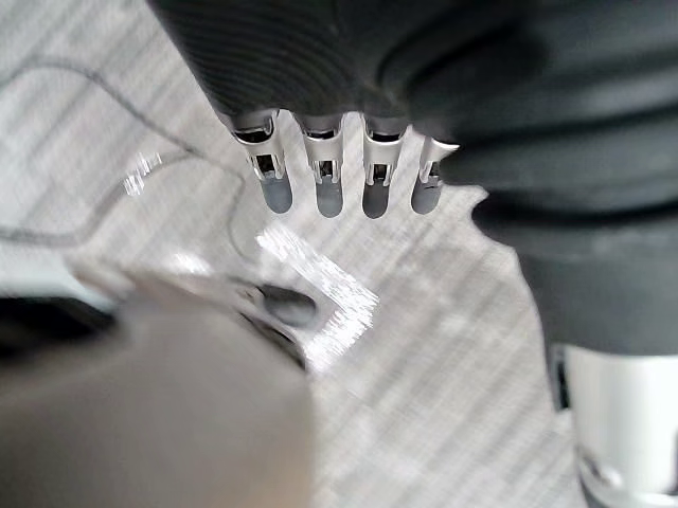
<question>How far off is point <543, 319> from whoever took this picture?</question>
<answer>6.5 centimeters or so.</answer>
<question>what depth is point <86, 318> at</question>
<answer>13.4 centimeters, roughly.</answer>
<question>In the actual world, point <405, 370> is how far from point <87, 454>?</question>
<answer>My estimate is 57.5 centimeters.</answer>
